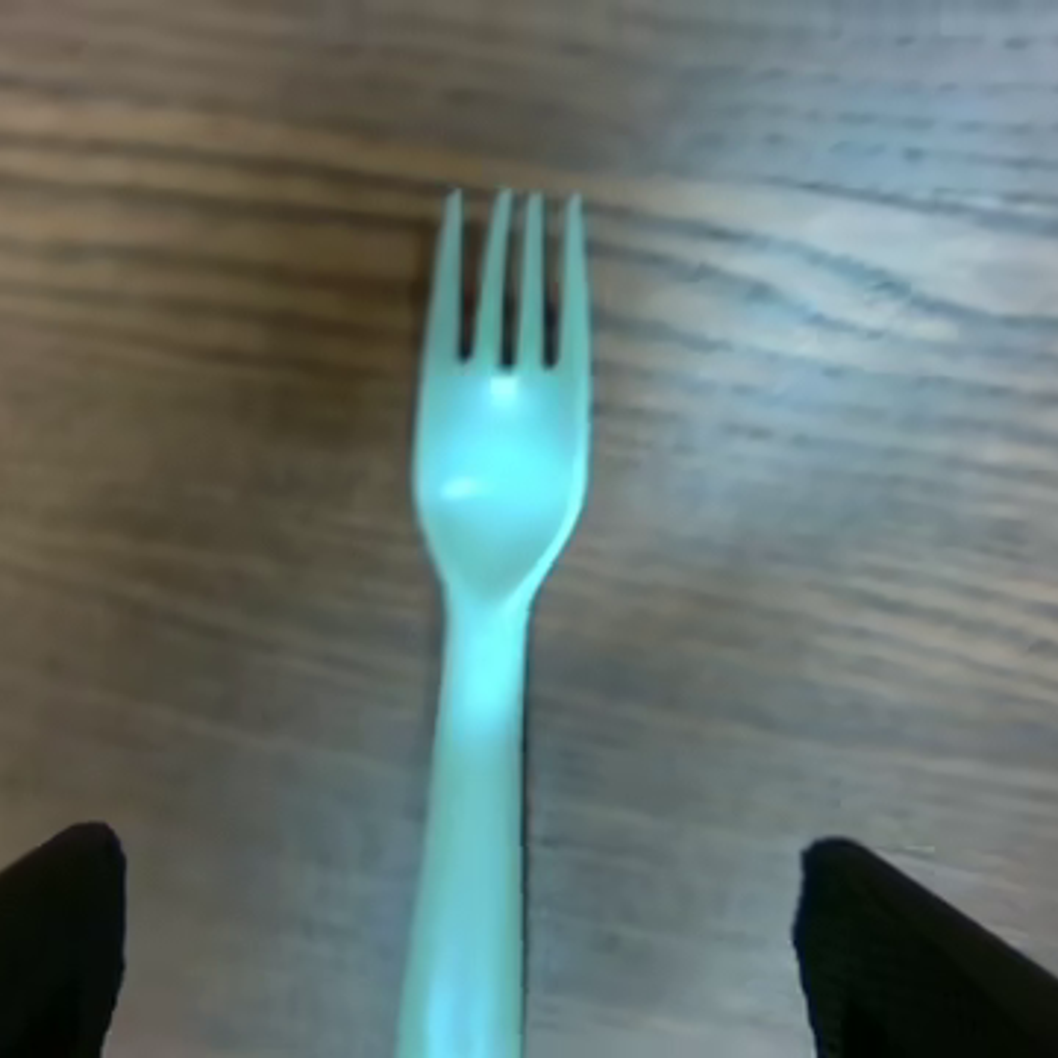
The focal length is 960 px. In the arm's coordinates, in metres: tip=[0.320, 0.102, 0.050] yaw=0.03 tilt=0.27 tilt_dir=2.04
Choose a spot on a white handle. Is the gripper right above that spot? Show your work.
White handle: at (459, 1003)
Spot straight below the gripper: (501, 689)
Offset right in the image ≈ -0.006 m
Offset up in the image ≈ -0.056 m
Image right, in the arm's axes = (cos(yaw), sin(yaw)) = (cos(0.03), sin(0.03)) = (1.000, 0.030)
Image up, in the arm's axes = (-sin(yaw), cos(yaw)) = (-0.030, 1.000)
Move = offset right × image right + offset up × image up = -0.006 × (1.000, 0.030) + (-0.056) × (-0.030, 1.000) = (-0.004, -0.056) m
Target = tip + move = (0.320, 0.102) + (-0.004, -0.056) = (0.316, 0.046) m
Distance to move = √((-0.004)² + (-0.056)²) = 0.056 m
Lined up (within 0.02 m)? 0.056 ≥ 0.02, so no
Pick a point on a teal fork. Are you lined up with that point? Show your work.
Teal fork: at (501, 445)
Spot straight below the gripper: (501, 689)
Offset right in the image ≈ 0.000 m
Offset up in the image ≈ 0.037 m
Image right, in the arm's axes = (cos(yaw), sin(yaw)) = (cos(0.03), sin(0.03)) = (1.000, 0.030)
Image up, in the arm's axes = (-sin(yaw), cos(yaw)) = (-0.030, 1.000)
Move = offset right × image right + offset up × image up = 0.000 × (1.000, 0.030) + 0.037 × (-0.030, 1.000) = (-0.001, 0.037) m
Target = tip + move = (0.320, 0.102) + (-0.001, 0.037) = (0.319, 0.139) m
Distance to move = √((-0.001)² + 0.037²) = 0.037 m
Lined up (within 0.02 m)? 0.037 ≥ 0.02, so no
